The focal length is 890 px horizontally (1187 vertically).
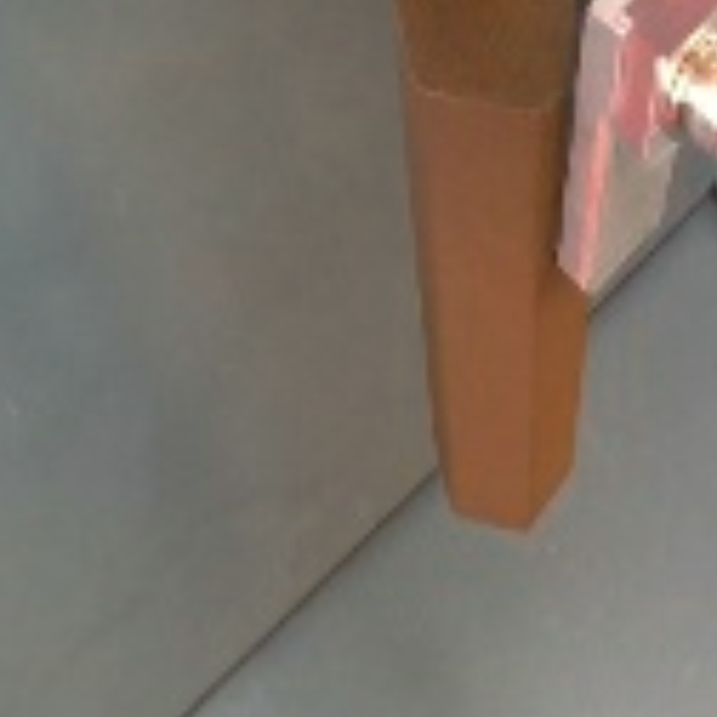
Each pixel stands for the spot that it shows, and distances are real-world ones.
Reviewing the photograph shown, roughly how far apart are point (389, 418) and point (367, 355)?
20mm

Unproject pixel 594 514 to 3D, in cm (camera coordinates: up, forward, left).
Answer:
(-4.4, 33.1, -9.0)

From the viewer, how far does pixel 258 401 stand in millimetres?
295

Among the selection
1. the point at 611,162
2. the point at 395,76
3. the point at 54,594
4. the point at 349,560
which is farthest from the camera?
the point at 349,560

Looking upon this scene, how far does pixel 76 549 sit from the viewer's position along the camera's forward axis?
0.904 feet

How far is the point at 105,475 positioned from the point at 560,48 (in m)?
0.192

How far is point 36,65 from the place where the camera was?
252 millimetres

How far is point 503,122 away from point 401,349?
7.65 inches

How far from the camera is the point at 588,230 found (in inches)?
5.08

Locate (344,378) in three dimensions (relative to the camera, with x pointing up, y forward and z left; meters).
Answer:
(-0.005, 0.308, 0.004)

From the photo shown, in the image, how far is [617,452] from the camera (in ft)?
1.117

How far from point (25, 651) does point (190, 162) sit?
11.8 cm

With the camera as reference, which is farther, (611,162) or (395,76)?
(395,76)

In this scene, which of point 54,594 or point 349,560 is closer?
point 54,594

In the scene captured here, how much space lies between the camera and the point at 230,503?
296 mm

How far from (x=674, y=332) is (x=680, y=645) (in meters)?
0.101

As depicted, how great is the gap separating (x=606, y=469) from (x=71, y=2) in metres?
0.221

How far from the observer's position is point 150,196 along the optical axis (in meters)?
0.271

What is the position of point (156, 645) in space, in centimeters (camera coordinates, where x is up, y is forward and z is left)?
(-6.8, 29.1, 6.3)

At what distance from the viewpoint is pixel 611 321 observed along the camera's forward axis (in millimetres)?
363

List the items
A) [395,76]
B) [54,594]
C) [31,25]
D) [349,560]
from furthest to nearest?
[349,560] > [395,76] > [54,594] > [31,25]

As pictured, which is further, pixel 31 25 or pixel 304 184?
pixel 304 184

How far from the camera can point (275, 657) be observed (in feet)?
1.031
